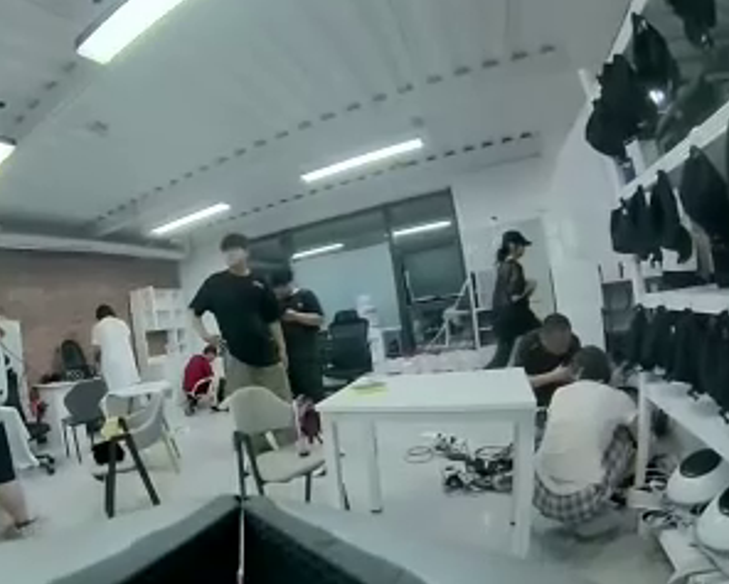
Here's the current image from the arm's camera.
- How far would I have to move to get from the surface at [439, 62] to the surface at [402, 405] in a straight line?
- 8.8 ft
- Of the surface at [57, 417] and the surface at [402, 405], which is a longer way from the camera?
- the surface at [57, 417]
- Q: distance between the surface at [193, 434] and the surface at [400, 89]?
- 12.9 ft
